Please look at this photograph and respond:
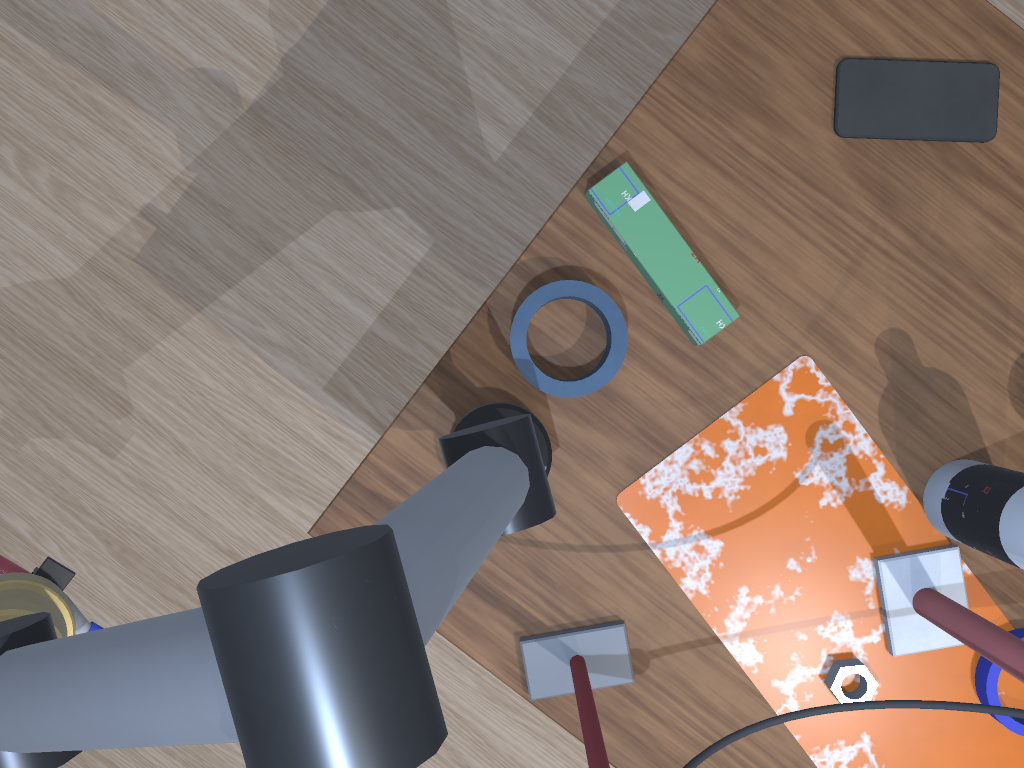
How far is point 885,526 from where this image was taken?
96.3cm

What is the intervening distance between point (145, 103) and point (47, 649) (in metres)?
1.552

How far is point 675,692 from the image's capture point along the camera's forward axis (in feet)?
3.185

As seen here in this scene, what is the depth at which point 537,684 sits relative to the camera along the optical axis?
95.3cm

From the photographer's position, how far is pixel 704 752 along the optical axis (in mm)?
704

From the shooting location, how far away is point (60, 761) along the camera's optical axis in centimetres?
56.2

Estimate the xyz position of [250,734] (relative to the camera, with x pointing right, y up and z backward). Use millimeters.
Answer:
(-89, -120, -350)

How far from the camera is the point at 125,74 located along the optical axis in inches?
72.74

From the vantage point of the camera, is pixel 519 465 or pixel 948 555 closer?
pixel 519 465

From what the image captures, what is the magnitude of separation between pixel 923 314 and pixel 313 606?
77.8 centimetres

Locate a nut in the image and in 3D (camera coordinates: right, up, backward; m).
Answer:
(844, 670), at (0.307, -0.265, -0.948)

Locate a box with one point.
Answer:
(661, 254)

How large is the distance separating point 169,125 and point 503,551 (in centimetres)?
124.3

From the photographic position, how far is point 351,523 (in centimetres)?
96.5

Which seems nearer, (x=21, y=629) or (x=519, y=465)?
(x=21, y=629)

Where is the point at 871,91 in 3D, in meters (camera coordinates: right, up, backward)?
(0.330, 0.269, -0.943)

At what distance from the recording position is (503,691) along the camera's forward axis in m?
1.887

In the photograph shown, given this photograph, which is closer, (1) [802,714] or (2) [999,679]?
(1) [802,714]

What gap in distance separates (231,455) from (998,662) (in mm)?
1404
